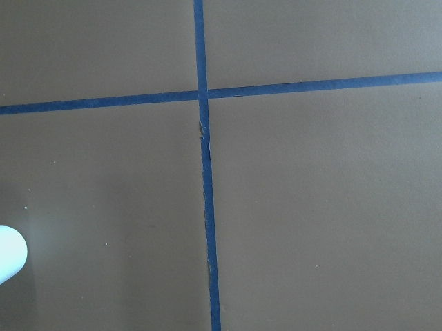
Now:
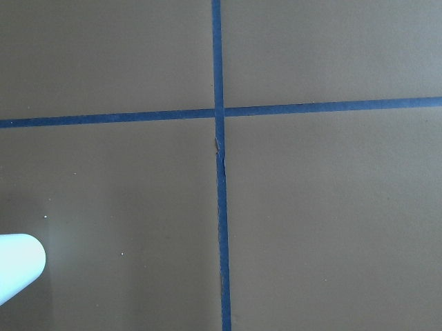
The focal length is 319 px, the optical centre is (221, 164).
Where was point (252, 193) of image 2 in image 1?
[239, 178]
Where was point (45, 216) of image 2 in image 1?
[25, 207]
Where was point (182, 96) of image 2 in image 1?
[164, 78]
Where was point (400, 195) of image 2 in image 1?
[392, 176]
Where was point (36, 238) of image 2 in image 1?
[16, 230]
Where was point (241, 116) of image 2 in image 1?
[225, 97]
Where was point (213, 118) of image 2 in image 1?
[197, 101]
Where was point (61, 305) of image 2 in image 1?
[45, 298]
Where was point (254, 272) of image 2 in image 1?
[243, 260]
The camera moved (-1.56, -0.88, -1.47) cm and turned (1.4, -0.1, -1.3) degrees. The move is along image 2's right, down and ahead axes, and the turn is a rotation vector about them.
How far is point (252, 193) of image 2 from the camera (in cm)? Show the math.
In image 1: (239, 178)
Lens distortion: small
With the camera's turn undone = (239, 178) rotated by (-1.4, 0.1, 1.3) degrees = (239, 186)
Disparity in x = 239 - 252 = -13 px
Pixels from centre = 239 - 221 = 18 px
Depth = (focal length * move right - pixels from centre * move ahead) / disparity = (319 * (-1.56) - 18 * (-1.47)) / (-13) = (-497.64 - (-26.46)) / (-13) = -471.18 / (-13) = 36.2 cm
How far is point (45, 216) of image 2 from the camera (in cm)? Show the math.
In image 1: (25, 207)
Lens distortion: small
With the camera's turn undone = (25, 207) rotated by (-1.4, 0.1, 1.3) degrees = (24, 210)
Disparity in x = 24 - 45 = -21 px
Pixels from centre = 24 - 221 = -197 px
Depth = (focal length * move right - pixels from centre * move ahead) / disparity = (319 * (-1.56) - (-197) * (-1.47)) / (-21) = (-497.64 - 289.59) / (-21) = -787.23 / (-21) = 37.5 cm
